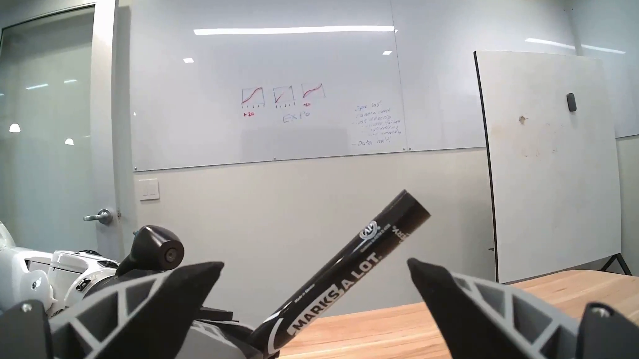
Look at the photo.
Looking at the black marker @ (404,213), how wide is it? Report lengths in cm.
1.7 centimetres
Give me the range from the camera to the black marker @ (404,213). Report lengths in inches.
5.7 inches
